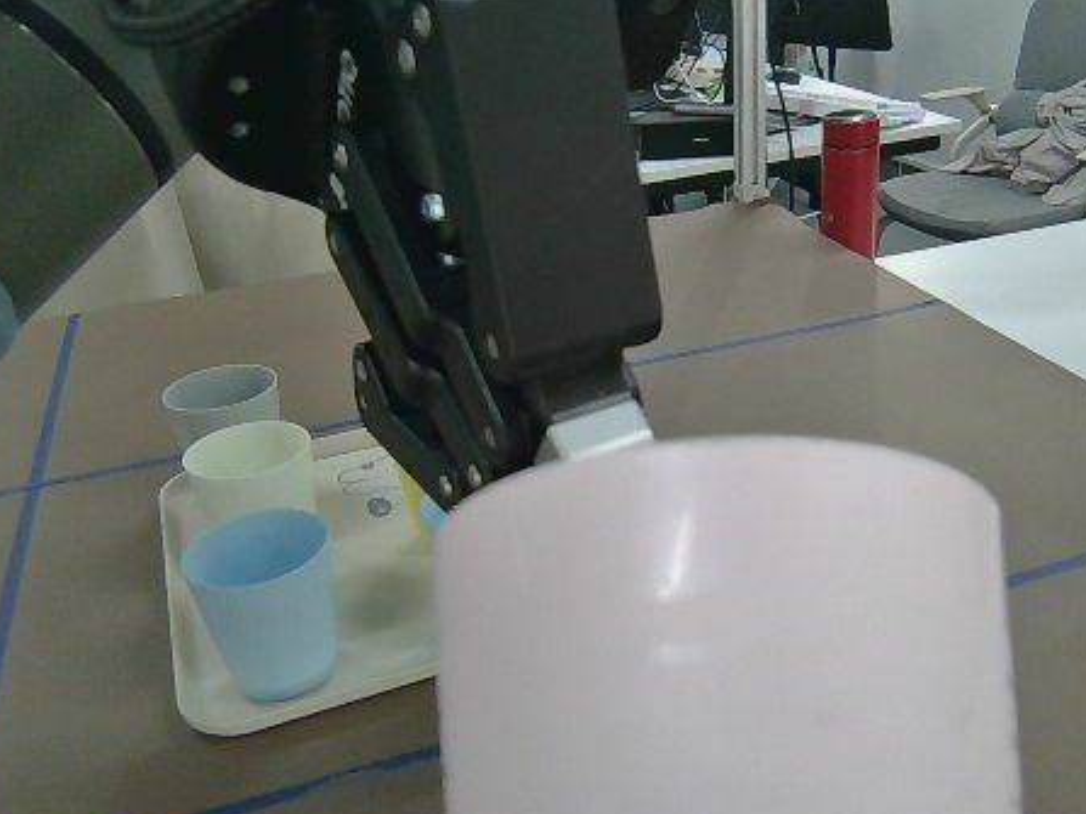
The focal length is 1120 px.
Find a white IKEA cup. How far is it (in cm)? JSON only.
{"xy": [727, 725], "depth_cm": 13.2}
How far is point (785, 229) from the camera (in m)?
1.293
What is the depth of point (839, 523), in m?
0.138
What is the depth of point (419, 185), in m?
0.208
